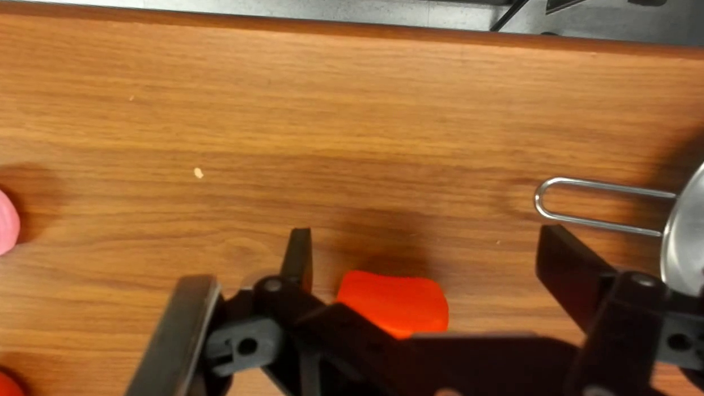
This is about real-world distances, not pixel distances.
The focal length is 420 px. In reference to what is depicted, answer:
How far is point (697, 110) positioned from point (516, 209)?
10.1cm

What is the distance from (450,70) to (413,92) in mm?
20

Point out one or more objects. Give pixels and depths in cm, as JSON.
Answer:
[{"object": "pale fleck", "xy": [198, 172], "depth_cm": 21.8}]

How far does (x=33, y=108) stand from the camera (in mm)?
208

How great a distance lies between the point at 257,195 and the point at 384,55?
0.317 ft

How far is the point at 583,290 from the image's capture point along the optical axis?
13.2cm

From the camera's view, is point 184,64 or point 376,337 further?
point 184,64

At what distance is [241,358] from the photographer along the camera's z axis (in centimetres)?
11.2

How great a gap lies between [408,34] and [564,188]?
0.12m

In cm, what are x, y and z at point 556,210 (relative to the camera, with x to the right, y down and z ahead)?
(11.1, 0.7, 22.7)

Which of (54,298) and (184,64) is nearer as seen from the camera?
(184,64)

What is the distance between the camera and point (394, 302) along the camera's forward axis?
0.21 meters

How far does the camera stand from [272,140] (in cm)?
21.3

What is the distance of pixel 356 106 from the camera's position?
8.18 inches

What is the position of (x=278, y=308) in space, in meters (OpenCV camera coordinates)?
(-0.019, 0.028, 0.105)

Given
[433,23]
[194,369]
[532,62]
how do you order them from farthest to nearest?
[433,23], [532,62], [194,369]

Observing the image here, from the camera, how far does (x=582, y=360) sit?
0.08m

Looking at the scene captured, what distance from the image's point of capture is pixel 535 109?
209 millimetres
